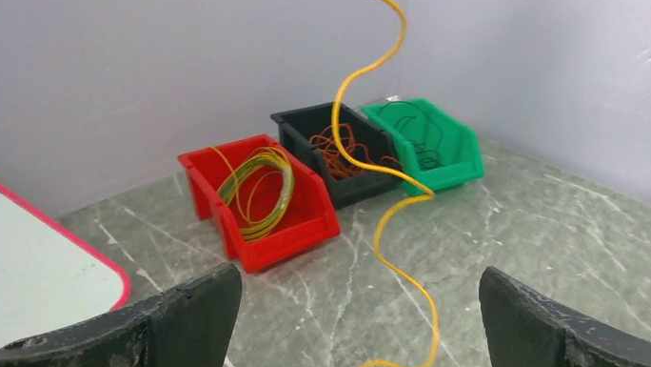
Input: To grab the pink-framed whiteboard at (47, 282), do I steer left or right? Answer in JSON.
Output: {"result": "left"}
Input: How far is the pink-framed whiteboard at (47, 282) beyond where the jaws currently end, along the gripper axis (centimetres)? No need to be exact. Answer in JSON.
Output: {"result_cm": 9}
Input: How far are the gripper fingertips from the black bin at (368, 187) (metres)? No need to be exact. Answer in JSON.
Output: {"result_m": 0.42}
